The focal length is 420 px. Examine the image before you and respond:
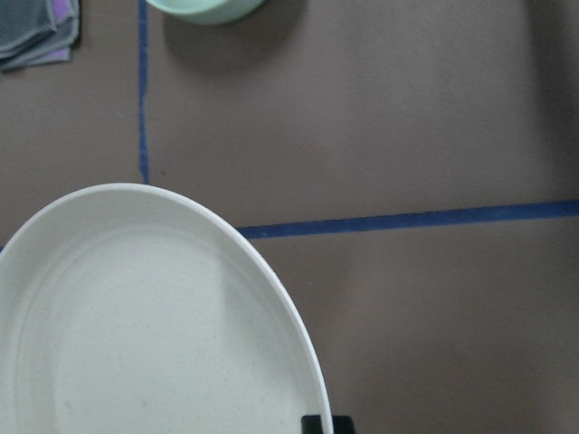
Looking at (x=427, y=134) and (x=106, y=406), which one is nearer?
(x=106, y=406)

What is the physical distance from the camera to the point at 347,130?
311 millimetres

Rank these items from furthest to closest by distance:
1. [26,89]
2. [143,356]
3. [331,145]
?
[26,89] → [331,145] → [143,356]

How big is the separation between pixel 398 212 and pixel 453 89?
9.2 cm

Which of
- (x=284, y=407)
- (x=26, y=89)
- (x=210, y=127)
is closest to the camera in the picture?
(x=284, y=407)

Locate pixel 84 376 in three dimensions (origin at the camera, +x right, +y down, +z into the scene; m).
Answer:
(-0.103, 0.080, 0.208)

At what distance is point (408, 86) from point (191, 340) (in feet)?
0.74

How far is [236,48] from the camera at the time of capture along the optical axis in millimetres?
347

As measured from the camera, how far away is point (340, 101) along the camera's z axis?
0.32 meters

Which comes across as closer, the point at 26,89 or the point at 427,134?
the point at 427,134

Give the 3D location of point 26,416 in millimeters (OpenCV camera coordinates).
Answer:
(-135, 103, 213)

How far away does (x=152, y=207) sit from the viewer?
0.18m

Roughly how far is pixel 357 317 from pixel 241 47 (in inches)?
9.26

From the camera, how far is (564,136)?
26.4 cm

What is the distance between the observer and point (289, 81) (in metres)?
0.33

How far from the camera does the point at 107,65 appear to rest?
0.39 meters

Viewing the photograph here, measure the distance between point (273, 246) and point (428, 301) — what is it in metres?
0.12

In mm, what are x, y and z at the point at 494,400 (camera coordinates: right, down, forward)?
(130, 119, 267)

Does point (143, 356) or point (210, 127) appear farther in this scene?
point (210, 127)

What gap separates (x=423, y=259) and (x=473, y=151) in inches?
3.16

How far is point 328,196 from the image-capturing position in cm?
31.3

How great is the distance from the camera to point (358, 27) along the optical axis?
0.31 m

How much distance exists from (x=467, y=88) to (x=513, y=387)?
0.20 m
